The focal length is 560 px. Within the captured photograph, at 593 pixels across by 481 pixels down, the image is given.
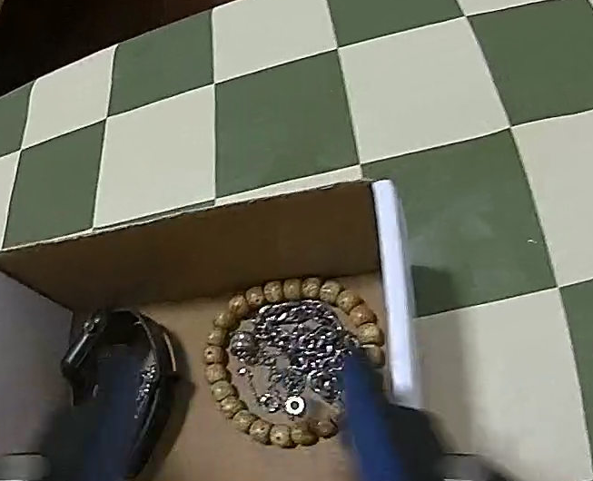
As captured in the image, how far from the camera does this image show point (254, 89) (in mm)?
311

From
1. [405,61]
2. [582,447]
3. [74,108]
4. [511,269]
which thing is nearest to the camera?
[582,447]

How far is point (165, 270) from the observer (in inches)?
9.34

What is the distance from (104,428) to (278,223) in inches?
4.97

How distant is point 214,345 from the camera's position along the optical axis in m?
0.244

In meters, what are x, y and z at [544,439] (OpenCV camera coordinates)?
(0.098, 0.078, 0.194)

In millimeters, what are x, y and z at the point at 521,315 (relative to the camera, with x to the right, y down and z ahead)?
(93, 31, 218)

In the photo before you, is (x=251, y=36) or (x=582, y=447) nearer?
(x=582, y=447)

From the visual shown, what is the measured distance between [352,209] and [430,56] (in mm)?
133

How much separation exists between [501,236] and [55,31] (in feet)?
4.212

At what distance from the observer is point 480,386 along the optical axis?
21.1 centimetres

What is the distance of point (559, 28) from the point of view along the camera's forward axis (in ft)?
0.876

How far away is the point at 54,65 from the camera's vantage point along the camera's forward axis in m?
1.144

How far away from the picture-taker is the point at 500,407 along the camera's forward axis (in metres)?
0.205

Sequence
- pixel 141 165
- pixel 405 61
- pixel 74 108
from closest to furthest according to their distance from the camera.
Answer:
pixel 405 61 < pixel 141 165 < pixel 74 108

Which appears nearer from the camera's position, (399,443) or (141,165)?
(399,443)

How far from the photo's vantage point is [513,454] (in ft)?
0.642

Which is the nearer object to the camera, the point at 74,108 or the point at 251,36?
the point at 251,36

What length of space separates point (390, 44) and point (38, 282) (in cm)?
22.4

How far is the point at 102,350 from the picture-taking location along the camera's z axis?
0.239 metres

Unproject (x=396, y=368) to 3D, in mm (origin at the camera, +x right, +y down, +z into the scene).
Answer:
(29, 36, 154)

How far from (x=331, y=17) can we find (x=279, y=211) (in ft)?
0.570

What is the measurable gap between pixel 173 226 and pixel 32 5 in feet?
4.688
